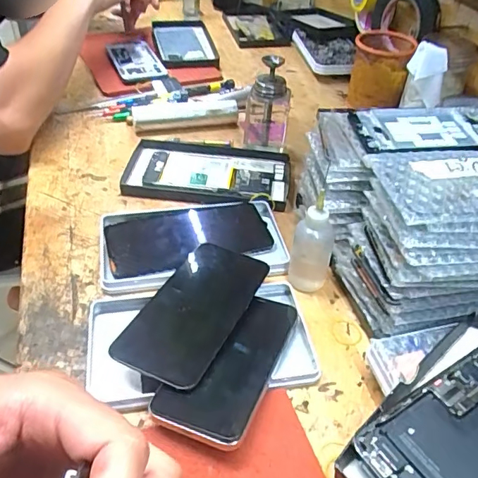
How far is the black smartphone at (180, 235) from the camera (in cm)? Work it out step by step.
Edge pixels: (107, 255), (266, 224)
Physical size across the view ≈ 16.8 cm
Size in the image = √((266 - 107)² + (255 - 224)²) = 162 px
Focal length ≈ 480 px
Distance = focal length × physical size / size in the image = 480 × 16.8 / 162 = 49.8 cm
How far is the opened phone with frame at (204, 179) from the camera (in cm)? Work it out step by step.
Edge pixels: (126, 165), (289, 182)
Physical size across the view ≈ 20.2 cm
Size in the image = √((289 - 126)² + (182 - 165)²) = 164 px
Distance = focal length × physical size / size in the image = 480 × 20.2 / 164 = 59.1 cm
